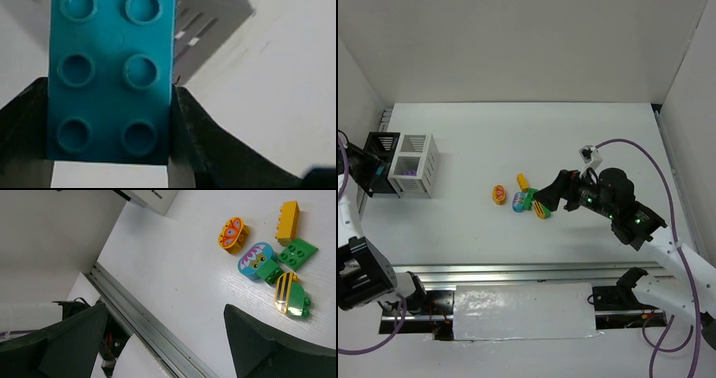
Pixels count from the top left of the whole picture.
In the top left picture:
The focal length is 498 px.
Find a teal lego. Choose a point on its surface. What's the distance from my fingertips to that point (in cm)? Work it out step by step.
Where the fingertips would meet: at (110, 91), depth ≈ 14.9 cm
Teal lego: at (112, 38), depth ≈ 13.2 cm
Forward = object depth - fingertip depth = 13.2 - 14.9 = -1.7 cm
Right of the fingertips ≈ 0.2 cm
Down from the fingertips ≈ -1.6 cm
Straight-line distance = √(forward² + right² + down²) = √((-1.7)² + 0.2² + (-1.6)²) = 2.3 cm
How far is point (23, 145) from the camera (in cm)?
9.9
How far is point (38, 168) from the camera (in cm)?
11.5
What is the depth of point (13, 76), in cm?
34.3
